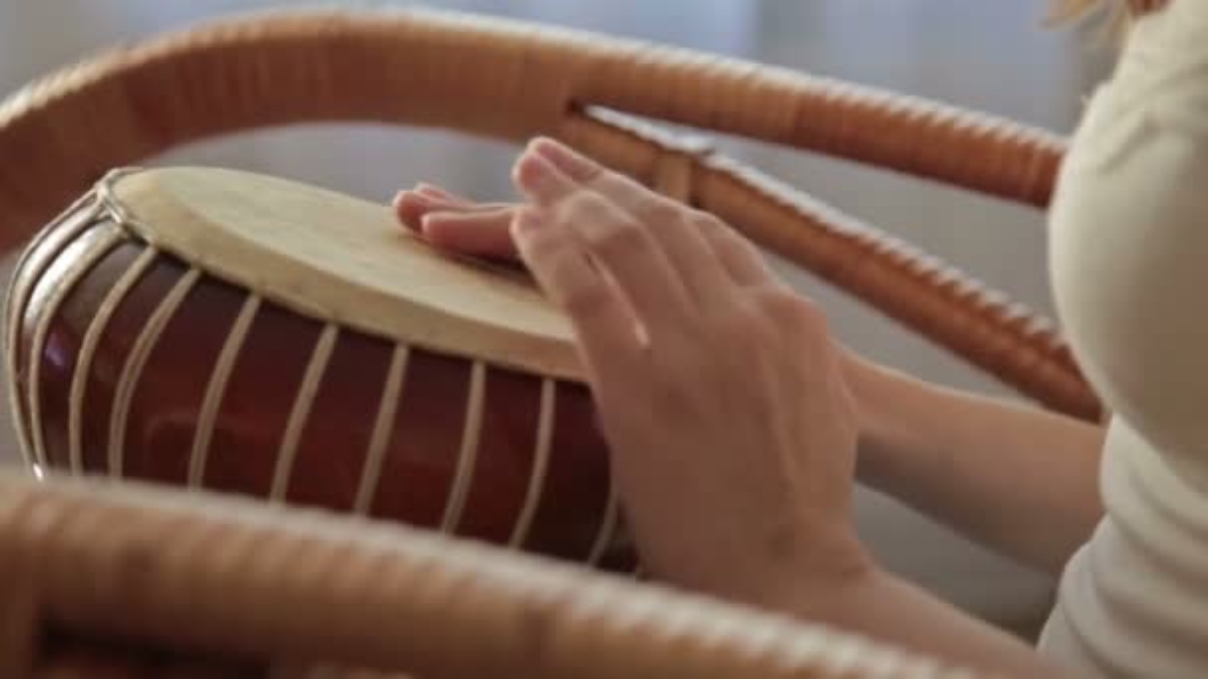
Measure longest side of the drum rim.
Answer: 189 millimeters.
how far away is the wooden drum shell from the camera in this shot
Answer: 1083 millimeters.
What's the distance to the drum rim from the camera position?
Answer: 1107 millimeters.
